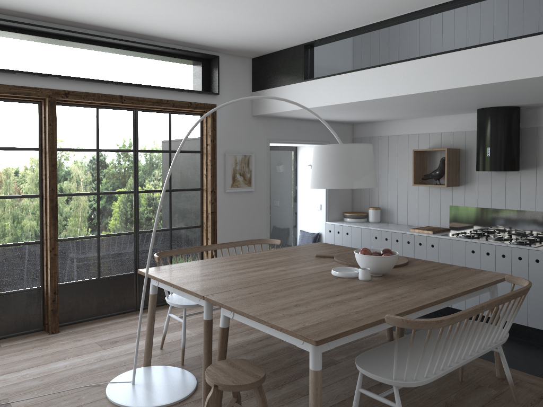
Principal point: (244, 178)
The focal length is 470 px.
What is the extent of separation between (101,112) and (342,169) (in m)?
2.75

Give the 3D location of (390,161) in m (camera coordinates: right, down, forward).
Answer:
(1.98, -0.23, 6.39)

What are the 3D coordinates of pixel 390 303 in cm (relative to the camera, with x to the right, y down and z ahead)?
(84, 72, 269)

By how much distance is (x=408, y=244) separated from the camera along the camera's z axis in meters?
5.55

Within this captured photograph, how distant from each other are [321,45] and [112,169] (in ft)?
8.25

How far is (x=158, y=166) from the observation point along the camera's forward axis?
5.11m

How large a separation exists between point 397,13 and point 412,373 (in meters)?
2.93

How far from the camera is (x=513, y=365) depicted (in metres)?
3.92

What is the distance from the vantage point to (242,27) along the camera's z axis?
4418 mm

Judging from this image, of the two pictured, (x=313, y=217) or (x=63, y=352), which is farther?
(x=313, y=217)

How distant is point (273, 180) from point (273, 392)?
3842 millimetres

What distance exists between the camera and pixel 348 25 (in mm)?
4362

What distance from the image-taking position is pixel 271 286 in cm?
307

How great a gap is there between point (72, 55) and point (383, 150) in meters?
4.15

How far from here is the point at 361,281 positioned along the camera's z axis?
322cm

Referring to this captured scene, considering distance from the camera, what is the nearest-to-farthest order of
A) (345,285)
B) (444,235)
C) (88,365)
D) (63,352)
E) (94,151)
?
(345,285) < (88,365) < (63,352) < (94,151) < (444,235)

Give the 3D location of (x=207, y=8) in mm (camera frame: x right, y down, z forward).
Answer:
(-308, -1404, 3862)

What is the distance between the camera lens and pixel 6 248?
419 centimetres

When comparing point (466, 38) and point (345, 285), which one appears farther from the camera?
point (466, 38)

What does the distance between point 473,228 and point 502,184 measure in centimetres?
62

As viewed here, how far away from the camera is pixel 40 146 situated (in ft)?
14.3

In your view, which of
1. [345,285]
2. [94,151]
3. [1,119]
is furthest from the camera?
[94,151]

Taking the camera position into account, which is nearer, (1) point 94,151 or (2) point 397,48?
(2) point 397,48
